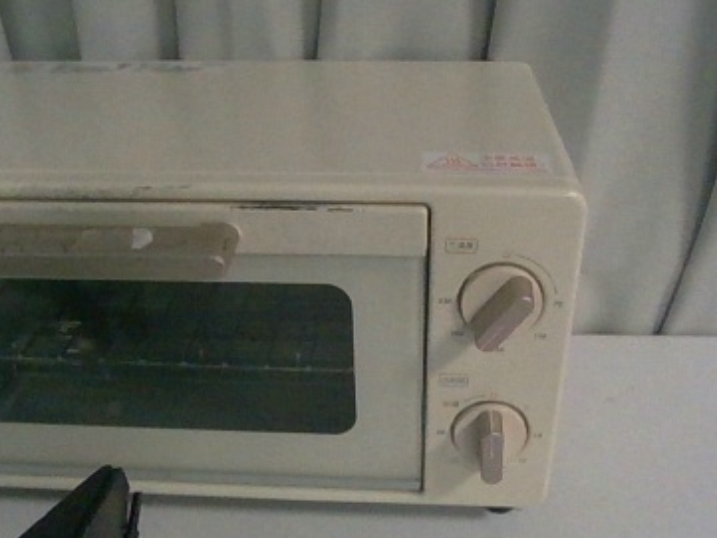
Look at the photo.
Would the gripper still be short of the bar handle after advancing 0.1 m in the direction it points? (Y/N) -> Y
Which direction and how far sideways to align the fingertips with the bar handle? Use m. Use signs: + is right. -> -0.120
